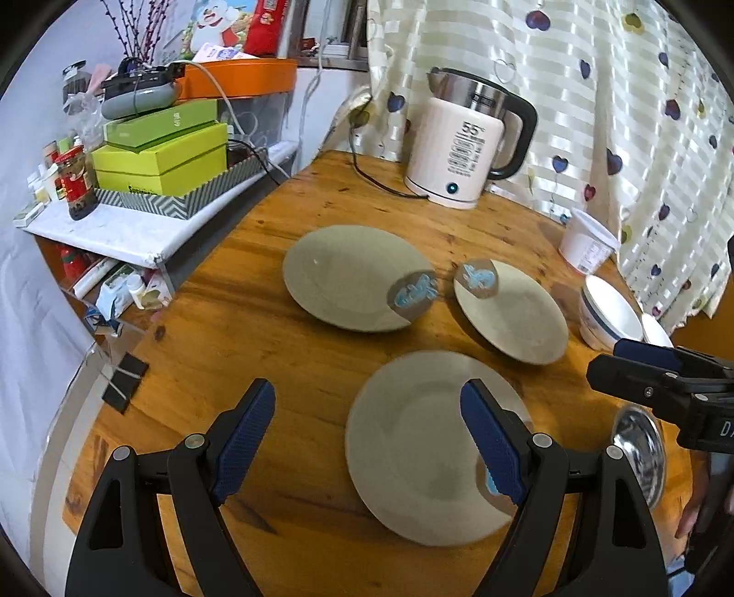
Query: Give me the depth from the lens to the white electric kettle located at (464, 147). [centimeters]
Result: 37.1
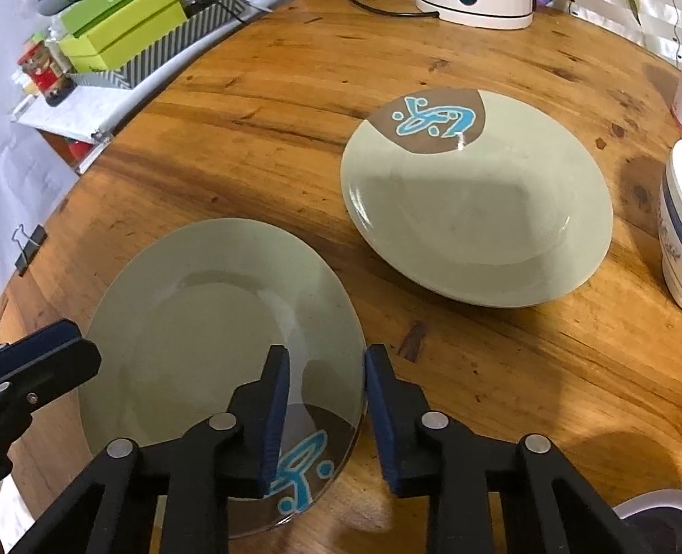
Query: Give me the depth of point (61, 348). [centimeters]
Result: 10.4
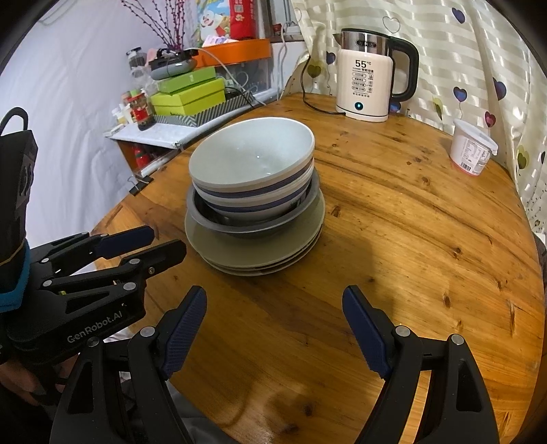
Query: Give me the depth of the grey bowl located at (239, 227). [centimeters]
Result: 16.0
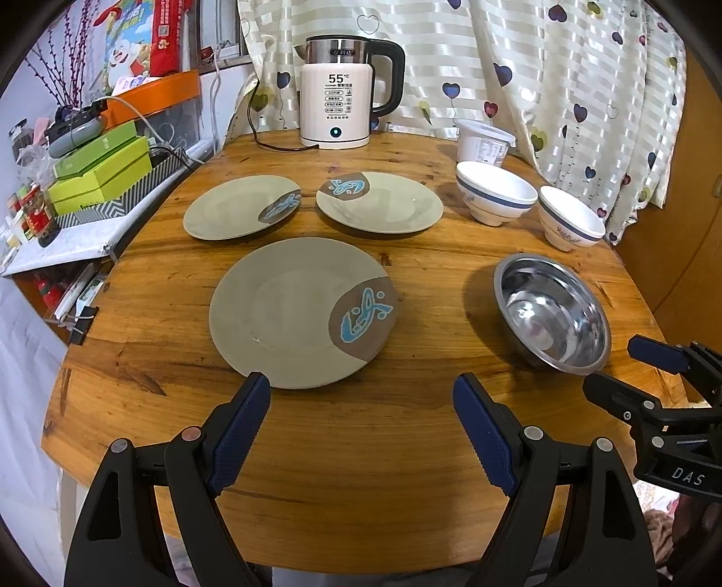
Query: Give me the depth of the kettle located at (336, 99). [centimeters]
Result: 40.0
